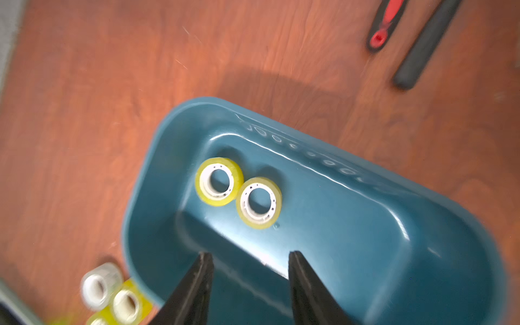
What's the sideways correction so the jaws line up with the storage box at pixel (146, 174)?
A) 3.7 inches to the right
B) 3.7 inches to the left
B
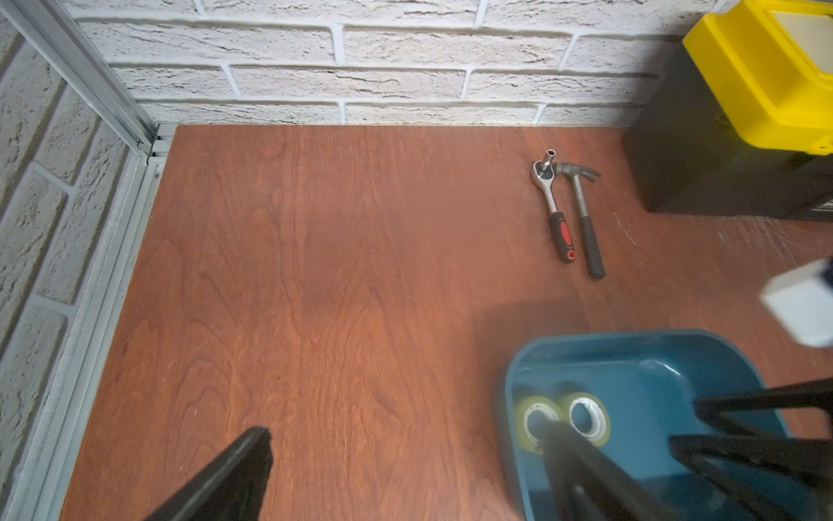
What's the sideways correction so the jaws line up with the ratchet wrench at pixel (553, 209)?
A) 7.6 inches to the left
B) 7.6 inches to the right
B
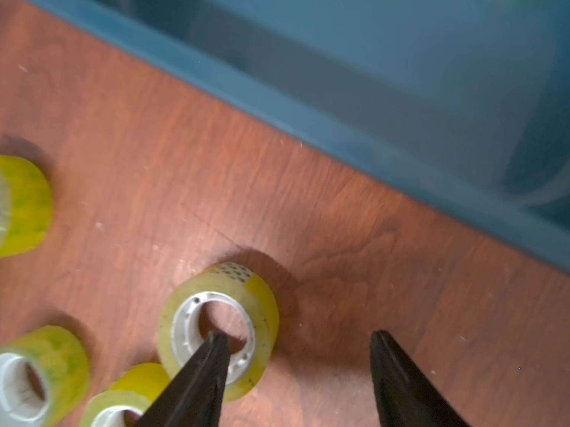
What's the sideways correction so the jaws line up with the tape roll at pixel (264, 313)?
0.7 inches to the left
